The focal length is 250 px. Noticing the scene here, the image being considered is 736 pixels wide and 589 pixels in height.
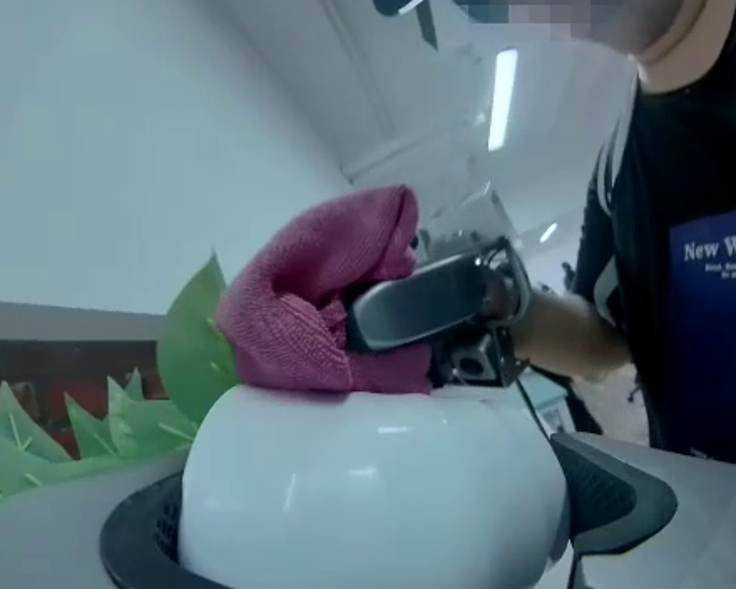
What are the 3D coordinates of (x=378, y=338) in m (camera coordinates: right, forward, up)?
(0.004, 0.100, -0.018)

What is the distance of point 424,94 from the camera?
1.88 metres

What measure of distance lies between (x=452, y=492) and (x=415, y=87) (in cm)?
252.9

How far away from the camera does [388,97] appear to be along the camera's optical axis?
1.84 m

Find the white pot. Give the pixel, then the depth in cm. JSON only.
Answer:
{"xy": [362, 501], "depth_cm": 5.1}

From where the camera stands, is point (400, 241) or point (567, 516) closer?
point (567, 516)

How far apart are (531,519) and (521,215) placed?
4.09m

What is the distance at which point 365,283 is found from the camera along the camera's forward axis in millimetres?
106

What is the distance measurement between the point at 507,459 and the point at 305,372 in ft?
0.23

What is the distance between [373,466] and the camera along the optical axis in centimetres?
5.8

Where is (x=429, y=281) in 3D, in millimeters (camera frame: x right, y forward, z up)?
(29, 118, 6)

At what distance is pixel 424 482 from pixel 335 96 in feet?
7.47

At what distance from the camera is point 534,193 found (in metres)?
3.20

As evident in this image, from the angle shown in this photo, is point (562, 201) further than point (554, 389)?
Yes

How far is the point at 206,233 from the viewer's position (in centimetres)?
43.8

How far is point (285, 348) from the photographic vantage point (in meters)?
0.08

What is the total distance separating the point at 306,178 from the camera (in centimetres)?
118.4
